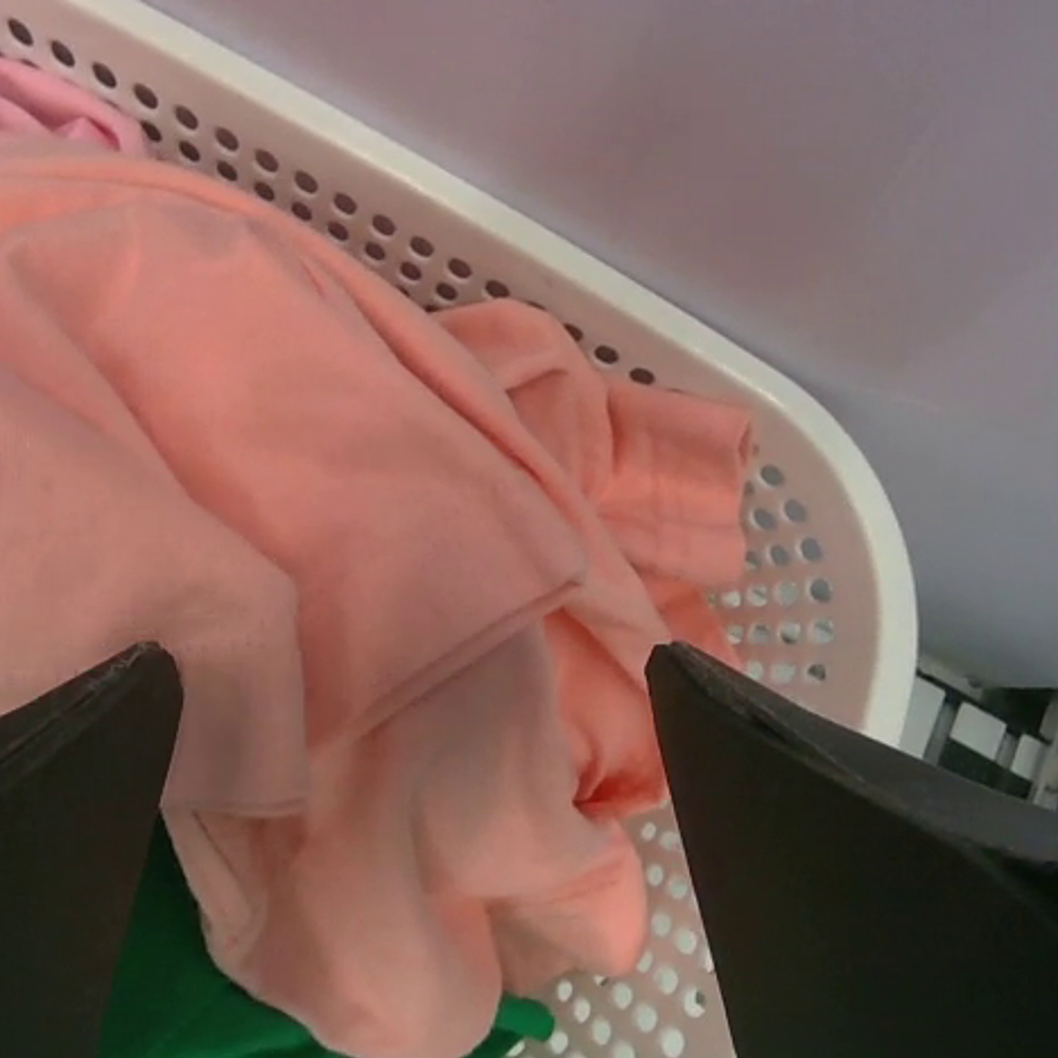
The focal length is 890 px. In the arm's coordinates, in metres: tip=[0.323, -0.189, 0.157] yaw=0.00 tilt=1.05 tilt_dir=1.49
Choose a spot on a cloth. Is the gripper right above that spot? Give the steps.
Cloth: pixel (408, 570)
Going straight down, the gripper lands at: (394, 669)
Gap right in the picture ~ 0.002 m
Gap up in the picture ~ 0.018 m
Picture right, in the arm's axes = (cos(yaw), sin(yaw)) = (cos(0.00), sin(0.00)) = (1.000, 0.000)
Picture up, in the arm's axes = (-sin(yaw), cos(yaw)) = (0.000, 1.000)
Move = gap right * picture right + gap up * picture up = 0.002 * (1.000, 0.000) + 0.018 * (0.000, 1.000) = (0.002, 0.018) m
Goal = tip + move = (0.323, -0.189) + (0.002, 0.018) = (0.325, -0.171) m
Length of the move = sqrt(0.002**2 + 0.018**2) = 0.018 m
Lined up (within 0.02 m)? 0.018 < 0.02, so yes
